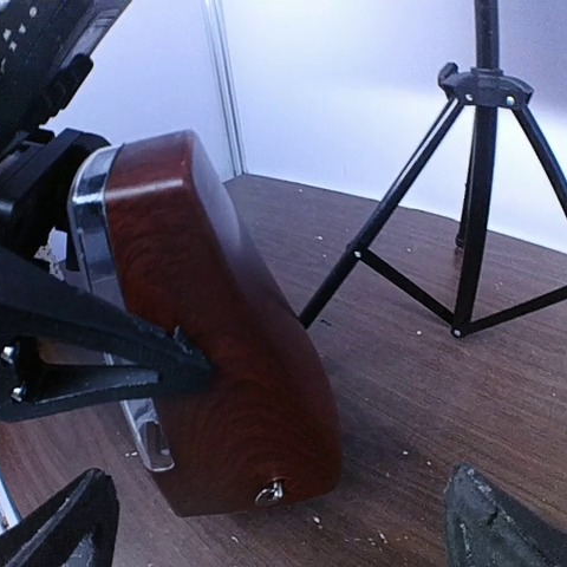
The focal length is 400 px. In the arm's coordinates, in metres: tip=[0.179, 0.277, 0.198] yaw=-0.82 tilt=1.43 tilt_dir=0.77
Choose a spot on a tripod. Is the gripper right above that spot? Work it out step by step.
Tripod: pixel (484, 88)
Spot straight below the gripper: below the picture
Gap right in the picture: about 0.162 m
Gap up in the picture: about 0.226 m
Picture right, in the arm's axes = (cos(yaw), sin(yaw)) = (cos(-0.82), sin(-0.82)) = (0.682, -0.731)
Picture up, in the arm's axes = (-sin(yaw), cos(yaw)) = (0.731, 0.682)
Move = gap right * picture right + gap up * picture up = 0.162 * (0.682, -0.731) + 0.226 * (0.731, 0.682) = (0.276, 0.036) m
Target = tip + move = (0.179, 0.277) + (0.276, 0.036) = (0.455, 0.313) m
Length of the move = sqrt(0.276^2 + 0.036^2) = 0.278 m
Lined up (within 0.02 m)? 0.278 >= 0.02, so no
